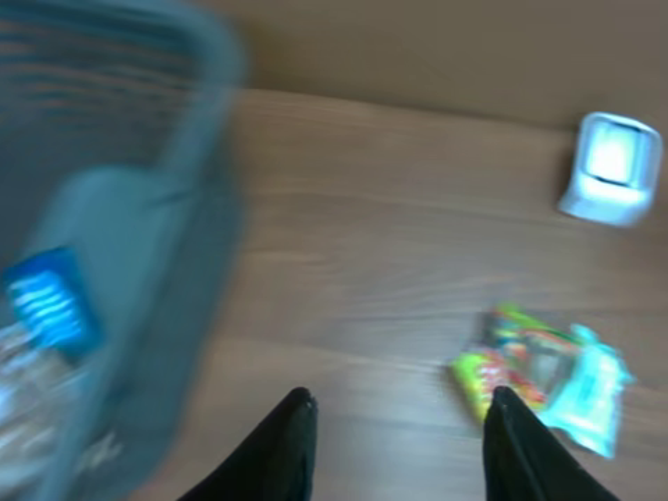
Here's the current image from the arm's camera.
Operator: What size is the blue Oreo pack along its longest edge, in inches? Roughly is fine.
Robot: 5 inches
